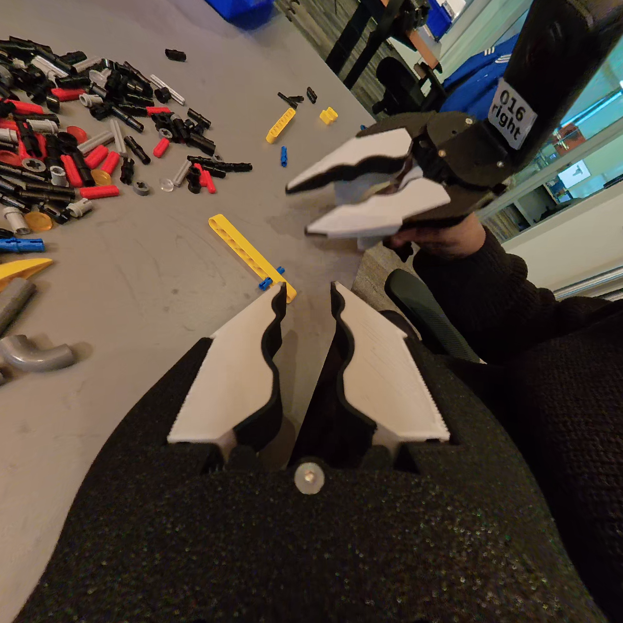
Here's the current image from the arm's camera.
Question: Camera distance of the surface at (384, 141)?
Answer: The surface at (384, 141) sits about 19.3 cm away.

Question: The grey elbow pipe at (37, 354) is how far from the camera?
Answer: It's roughly 9.2 cm from the lens.

Question: Work out how far the grey desk at (141, 303) is from the camera's viewpoint.
Answer: About 12.4 cm from the camera.

